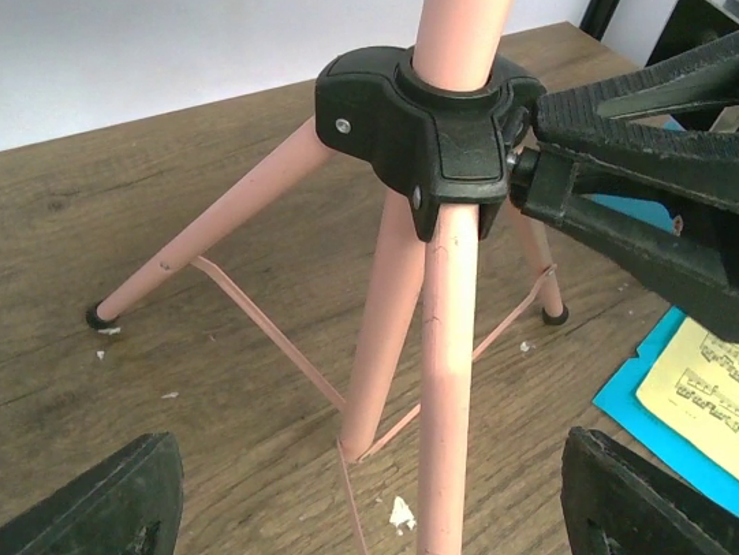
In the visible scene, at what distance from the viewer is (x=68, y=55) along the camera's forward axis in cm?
46.2

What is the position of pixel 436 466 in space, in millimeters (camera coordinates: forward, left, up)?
(144, -18, -51)

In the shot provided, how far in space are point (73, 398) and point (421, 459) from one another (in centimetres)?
29.1

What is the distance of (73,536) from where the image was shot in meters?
0.062

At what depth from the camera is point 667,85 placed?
135 mm

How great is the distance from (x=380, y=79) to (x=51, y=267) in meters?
0.370

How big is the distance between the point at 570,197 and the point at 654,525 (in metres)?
0.093

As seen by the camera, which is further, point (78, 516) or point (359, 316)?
point (359, 316)

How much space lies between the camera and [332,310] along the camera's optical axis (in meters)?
0.415

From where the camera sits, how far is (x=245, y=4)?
0.515 meters

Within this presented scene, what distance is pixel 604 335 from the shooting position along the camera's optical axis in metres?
0.429

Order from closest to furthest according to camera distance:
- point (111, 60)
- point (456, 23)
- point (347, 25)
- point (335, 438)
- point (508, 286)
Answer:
1. point (456, 23)
2. point (335, 438)
3. point (508, 286)
4. point (111, 60)
5. point (347, 25)

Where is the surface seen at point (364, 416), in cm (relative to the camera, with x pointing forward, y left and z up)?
(26.7, 0.3, -6.9)

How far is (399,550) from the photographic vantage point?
31.4cm

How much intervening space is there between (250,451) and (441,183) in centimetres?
26.8

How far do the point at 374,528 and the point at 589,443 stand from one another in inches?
10.51

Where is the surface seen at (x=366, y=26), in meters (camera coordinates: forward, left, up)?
(0.608, 0.003, 0.288)

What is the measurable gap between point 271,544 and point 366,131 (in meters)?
0.256

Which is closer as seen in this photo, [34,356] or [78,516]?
[78,516]

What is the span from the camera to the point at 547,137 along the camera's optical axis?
132mm

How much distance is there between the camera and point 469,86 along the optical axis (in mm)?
134

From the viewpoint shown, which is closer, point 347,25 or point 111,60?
point 111,60

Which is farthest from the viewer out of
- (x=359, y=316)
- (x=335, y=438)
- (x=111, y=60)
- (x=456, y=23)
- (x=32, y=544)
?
(x=111, y=60)
